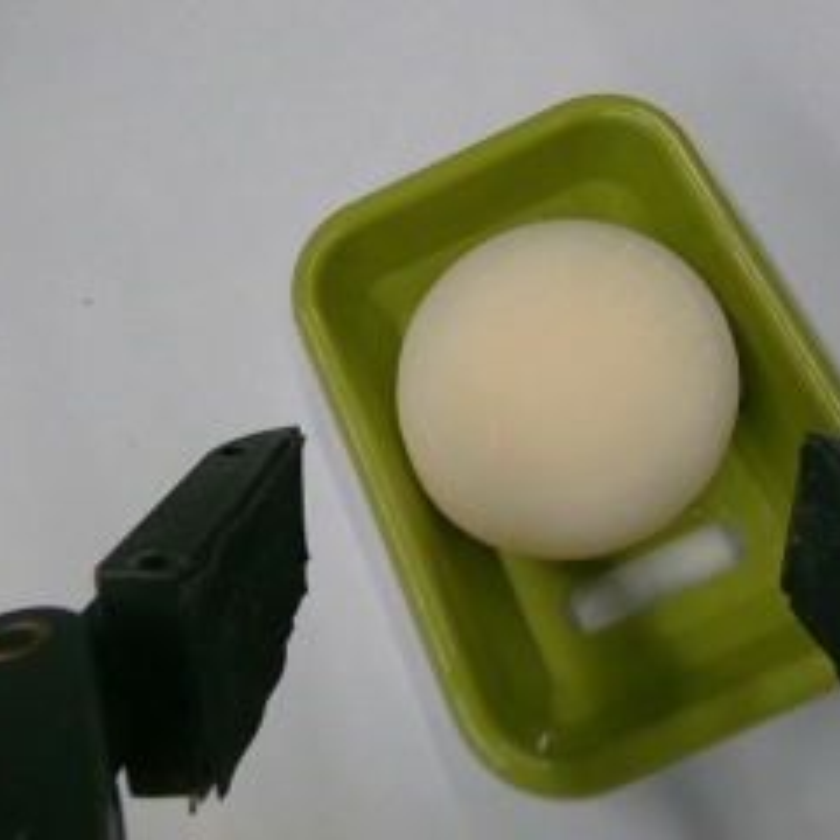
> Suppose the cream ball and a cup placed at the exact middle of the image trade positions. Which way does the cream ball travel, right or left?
left
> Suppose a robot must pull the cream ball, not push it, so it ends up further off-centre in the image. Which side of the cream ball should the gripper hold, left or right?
right
